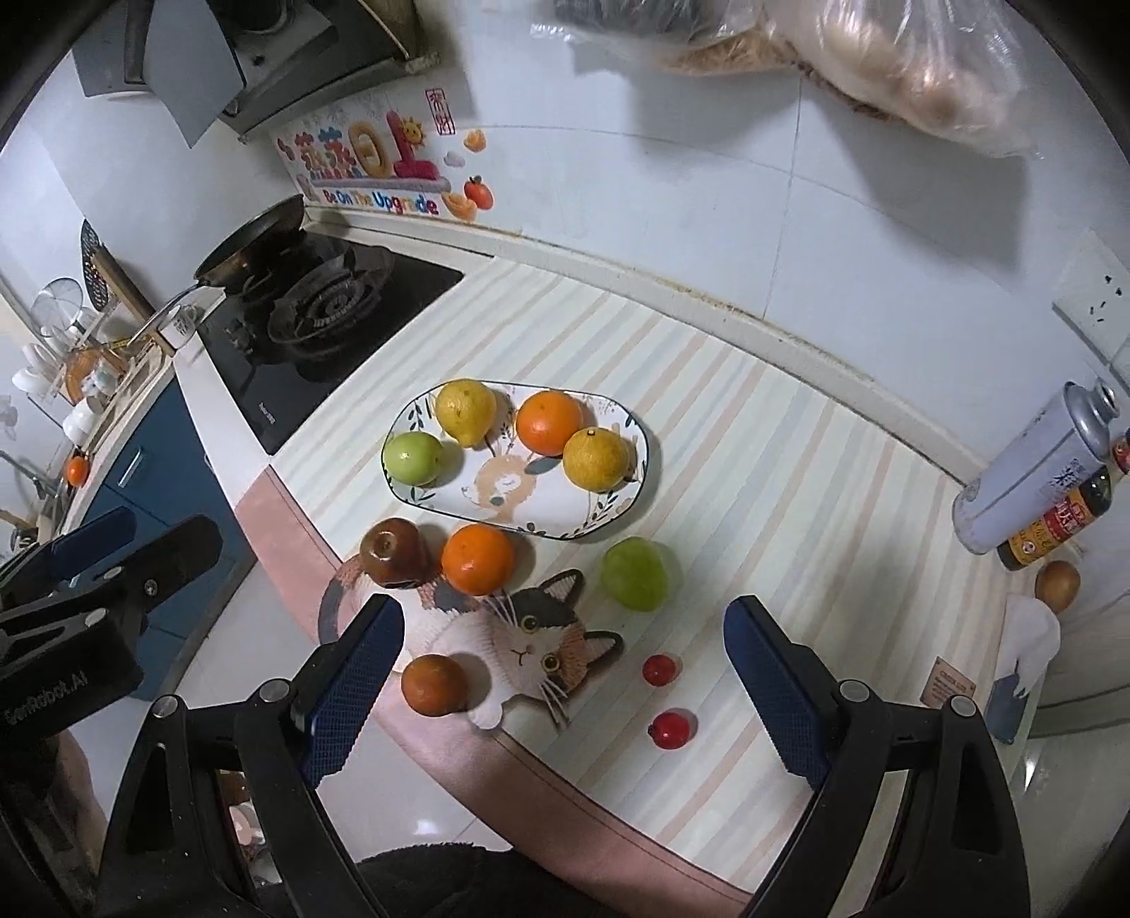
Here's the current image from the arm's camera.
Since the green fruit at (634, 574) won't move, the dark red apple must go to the right in the image to meet it.
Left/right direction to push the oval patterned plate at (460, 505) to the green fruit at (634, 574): right.
